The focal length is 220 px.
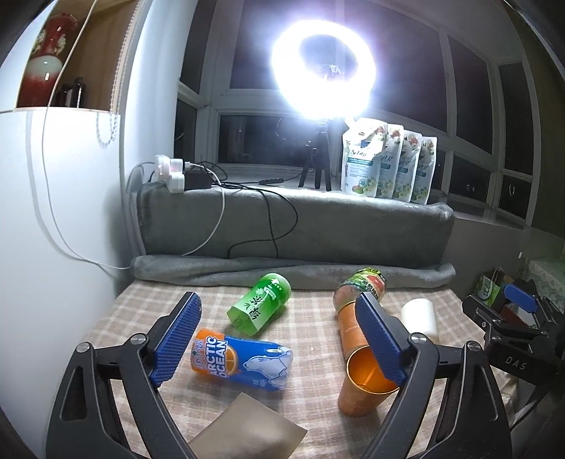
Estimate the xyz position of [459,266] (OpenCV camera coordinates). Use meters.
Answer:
(0.592, 0.103, 0.526)

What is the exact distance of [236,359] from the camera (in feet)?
0.74

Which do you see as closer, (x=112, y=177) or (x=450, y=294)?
(x=112, y=177)

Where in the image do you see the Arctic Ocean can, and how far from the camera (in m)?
(244, 360), 0.224 m

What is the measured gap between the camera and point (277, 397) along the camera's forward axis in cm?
22.6

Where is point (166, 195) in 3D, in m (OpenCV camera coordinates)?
(-0.251, -0.089, 0.436)

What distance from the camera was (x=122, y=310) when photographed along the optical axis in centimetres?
32.9

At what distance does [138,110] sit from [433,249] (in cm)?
89.1

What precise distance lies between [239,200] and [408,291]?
18.12 inches

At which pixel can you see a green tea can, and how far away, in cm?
[260, 309], 33.0 cm

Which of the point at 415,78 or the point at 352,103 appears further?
the point at 415,78

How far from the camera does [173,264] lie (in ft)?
1.44

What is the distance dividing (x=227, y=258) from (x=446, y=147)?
157.9cm

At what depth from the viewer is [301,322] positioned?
37.3 centimetres

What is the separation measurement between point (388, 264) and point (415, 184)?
28.0 centimetres

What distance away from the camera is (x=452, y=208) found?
4.083 feet

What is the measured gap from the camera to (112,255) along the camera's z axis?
408 mm

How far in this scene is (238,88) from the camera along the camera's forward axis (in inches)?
39.11

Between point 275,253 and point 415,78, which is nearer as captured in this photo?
point 275,253
